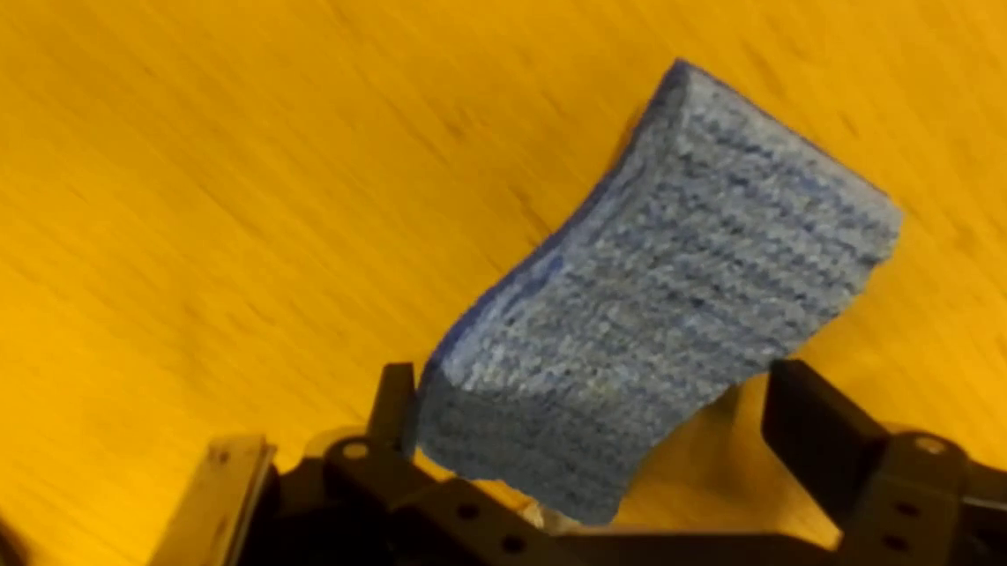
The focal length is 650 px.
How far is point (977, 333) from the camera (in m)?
0.18
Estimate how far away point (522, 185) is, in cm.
16.1
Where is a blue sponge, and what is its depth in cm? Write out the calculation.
Pixel: (719, 248)
Edges: (509, 483), (801, 138)
Apparent size = √((801 − 509)² + (483 − 138)²) = 452 px
Real size ≈ 10.1 cm
Distance = focal length × real size / apparent size = 650 × 10.1 / 452 = 14.5 cm
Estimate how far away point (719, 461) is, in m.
0.20
